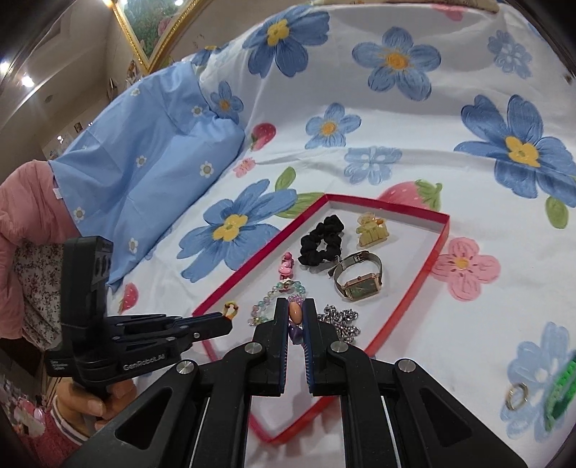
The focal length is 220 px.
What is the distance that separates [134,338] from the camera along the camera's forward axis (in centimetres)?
12.6

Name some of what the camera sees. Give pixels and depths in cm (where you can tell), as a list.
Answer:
- blue pillow (143,169): 62.0 cm
- box (437,248): 19.2 cm
- metal ring (517,396)

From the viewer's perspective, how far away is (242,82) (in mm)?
518

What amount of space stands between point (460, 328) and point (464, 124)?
14.92 inches

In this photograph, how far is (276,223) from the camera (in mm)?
379

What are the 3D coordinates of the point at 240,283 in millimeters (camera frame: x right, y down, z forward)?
(-74, 52, 310)

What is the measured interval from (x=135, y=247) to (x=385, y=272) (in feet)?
2.018

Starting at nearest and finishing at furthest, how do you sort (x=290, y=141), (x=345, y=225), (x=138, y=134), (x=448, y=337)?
(x=448, y=337) < (x=345, y=225) < (x=290, y=141) < (x=138, y=134)

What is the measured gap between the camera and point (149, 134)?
0.624 m

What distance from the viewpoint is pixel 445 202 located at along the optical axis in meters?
0.240

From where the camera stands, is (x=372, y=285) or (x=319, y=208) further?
(x=319, y=208)

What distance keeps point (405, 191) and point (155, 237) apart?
619 mm

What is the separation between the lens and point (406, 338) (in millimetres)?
165

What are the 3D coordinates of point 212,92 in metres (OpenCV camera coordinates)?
(-0.285, -0.549, 0.611)

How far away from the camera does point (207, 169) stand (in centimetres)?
60.7

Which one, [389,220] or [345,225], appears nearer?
[389,220]

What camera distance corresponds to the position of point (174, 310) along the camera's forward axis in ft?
1.037

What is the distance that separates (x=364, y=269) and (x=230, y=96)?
2.246 feet
